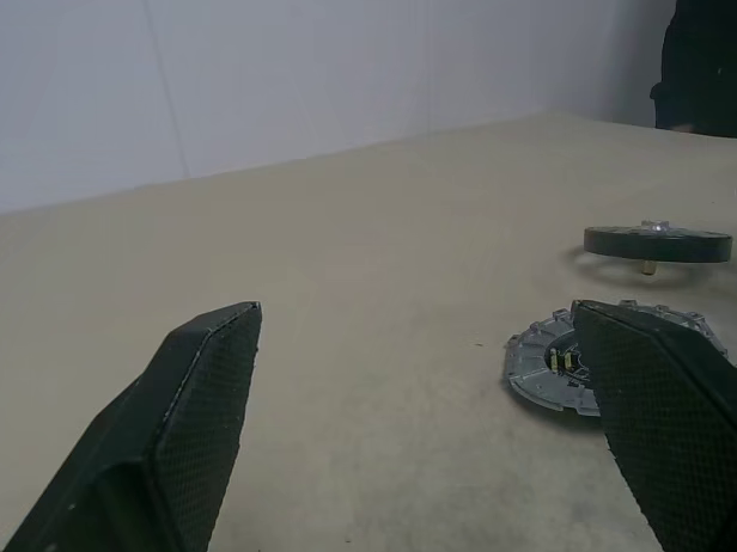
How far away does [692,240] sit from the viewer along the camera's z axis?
0.279 meters

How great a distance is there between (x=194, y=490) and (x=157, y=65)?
2.242 ft

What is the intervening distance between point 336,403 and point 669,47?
39.07 inches

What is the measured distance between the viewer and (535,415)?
21.4 centimetres

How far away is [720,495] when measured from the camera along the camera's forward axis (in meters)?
0.062

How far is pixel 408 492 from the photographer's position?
0.183 meters

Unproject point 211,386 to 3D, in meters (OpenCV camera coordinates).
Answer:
(-0.025, 0.017, 0.074)

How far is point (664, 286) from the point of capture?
12.24 inches

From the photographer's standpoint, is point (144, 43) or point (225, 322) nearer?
point (225, 322)

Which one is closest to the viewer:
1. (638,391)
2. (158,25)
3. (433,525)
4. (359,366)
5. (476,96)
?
(638,391)

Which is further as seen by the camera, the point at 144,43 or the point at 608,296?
the point at 144,43

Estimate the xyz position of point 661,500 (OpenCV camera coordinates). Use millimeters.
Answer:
(46, 35, 74)

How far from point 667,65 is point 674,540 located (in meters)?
1.055

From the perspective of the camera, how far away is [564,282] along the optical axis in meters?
0.328

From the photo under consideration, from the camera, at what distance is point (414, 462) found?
7.73 inches

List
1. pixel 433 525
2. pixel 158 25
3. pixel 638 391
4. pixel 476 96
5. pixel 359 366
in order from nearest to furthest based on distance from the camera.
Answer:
pixel 638 391 → pixel 433 525 → pixel 359 366 → pixel 158 25 → pixel 476 96

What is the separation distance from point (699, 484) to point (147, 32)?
71.6 cm

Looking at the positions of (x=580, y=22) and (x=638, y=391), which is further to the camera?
(x=580, y=22)

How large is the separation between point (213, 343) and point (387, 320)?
0.225m

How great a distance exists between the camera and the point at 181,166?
26.84 inches

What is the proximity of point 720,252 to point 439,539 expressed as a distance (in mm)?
240

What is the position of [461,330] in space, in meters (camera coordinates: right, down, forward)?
(0.055, 0.033, 0.282)

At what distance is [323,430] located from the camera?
21.7 centimetres
